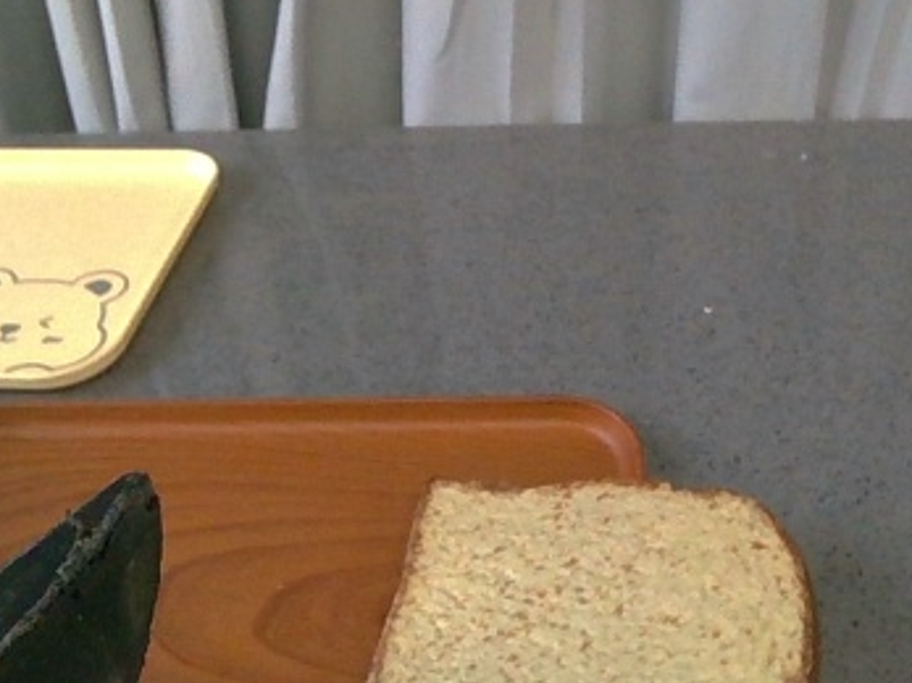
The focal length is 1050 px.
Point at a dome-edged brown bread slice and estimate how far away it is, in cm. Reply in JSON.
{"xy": [592, 634], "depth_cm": 33.8}
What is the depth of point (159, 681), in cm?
35.5
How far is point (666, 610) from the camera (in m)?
0.340
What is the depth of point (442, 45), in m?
0.666
